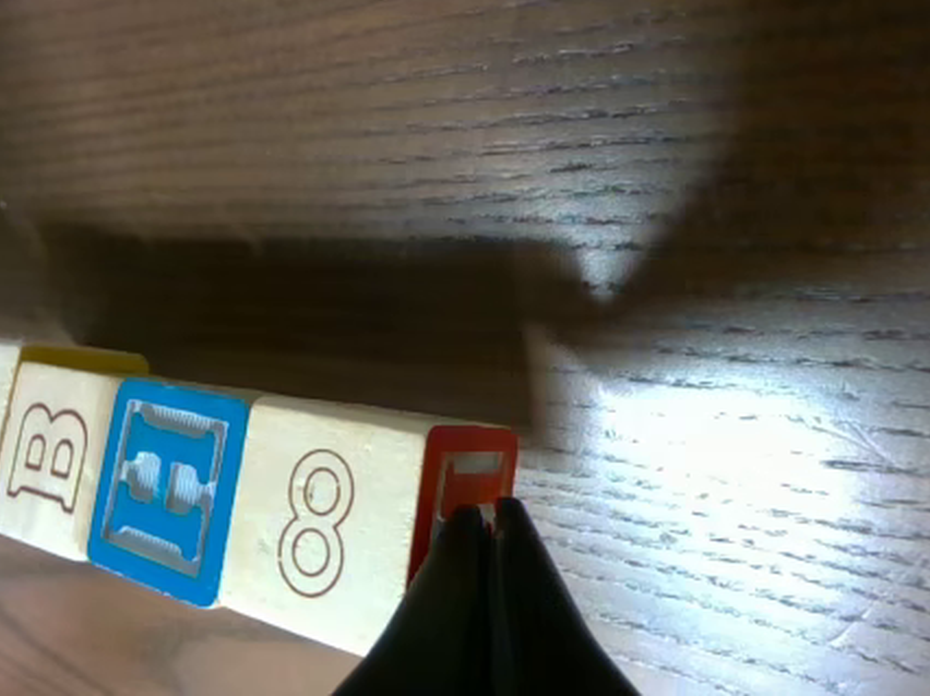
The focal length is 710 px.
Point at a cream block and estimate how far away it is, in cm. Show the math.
Pixel: (332, 454)
Opposite edges: (299, 634), (347, 406)
Apparent size = √((347 - 299)² + (634 - 406)²) = 233 px
Actual size ≈ 3.2 cm
Distance from the camera = focal length · actual size / apparent size = 710 · 3.2 / 233 = 9.8 cm
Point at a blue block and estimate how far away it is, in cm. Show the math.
Pixel: (173, 459)
Opposite edges: (149, 585), (185, 390)
Apparent size = √((185 - 149)² + (585 - 390)²) = 198 px
Actual size ≈ 3.1 cm
Distance from the camera = focal length · actual size / apparent size = 710 · 3.1 / 198 = 11.1 cm
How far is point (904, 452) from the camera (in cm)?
9.5
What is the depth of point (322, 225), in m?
0.122
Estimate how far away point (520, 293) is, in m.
0.111
